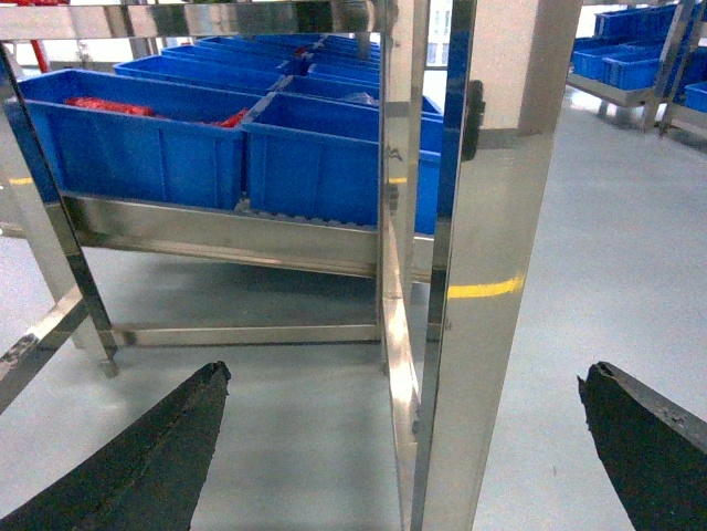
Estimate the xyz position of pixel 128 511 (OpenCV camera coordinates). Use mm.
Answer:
(-37, 37, 69)

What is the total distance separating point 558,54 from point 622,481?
0.140m

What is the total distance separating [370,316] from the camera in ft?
3.476

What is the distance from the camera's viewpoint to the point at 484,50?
15.6 centimetres

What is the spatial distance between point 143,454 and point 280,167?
2.657 ft

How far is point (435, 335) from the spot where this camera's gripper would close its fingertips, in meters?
0.134

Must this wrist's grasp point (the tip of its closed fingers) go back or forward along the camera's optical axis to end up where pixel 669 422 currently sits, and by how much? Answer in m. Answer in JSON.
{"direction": "back", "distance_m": 0.026}

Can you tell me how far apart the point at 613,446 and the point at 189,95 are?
117.4 centimetres

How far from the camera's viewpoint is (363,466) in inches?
28.63

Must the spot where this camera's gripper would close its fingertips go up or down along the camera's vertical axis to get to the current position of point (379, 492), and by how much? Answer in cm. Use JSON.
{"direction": "down", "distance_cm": 31.6}

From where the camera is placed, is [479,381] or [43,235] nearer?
[479,381]

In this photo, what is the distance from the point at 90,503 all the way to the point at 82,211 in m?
0.912

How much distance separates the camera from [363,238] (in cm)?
86.9

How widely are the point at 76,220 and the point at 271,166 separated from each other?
382mm

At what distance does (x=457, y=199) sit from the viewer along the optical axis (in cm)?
18.7

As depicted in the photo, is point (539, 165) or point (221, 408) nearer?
point (221, 408)

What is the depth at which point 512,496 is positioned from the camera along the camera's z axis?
67.9 cm

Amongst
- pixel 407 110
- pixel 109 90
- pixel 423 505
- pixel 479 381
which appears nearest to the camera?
pixel 479 381

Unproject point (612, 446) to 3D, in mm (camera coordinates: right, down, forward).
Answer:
(50, 34, 88)

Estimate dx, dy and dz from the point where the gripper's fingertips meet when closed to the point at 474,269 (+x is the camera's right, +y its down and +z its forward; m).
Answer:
(0.043, -0.026, 0.103)

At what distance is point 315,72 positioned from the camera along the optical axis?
5.664 feet

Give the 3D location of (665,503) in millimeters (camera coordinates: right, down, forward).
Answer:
(52, 39, 75)

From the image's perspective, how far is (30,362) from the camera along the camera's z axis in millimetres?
667

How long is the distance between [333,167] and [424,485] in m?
0.655

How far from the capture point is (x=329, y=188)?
86.9 centimetres

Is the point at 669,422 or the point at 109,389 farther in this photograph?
the point at 109,389

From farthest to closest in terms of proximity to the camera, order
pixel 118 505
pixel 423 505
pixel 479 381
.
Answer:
1. pixel 423 505
2. pixel 479 381
3. pixel 118 505
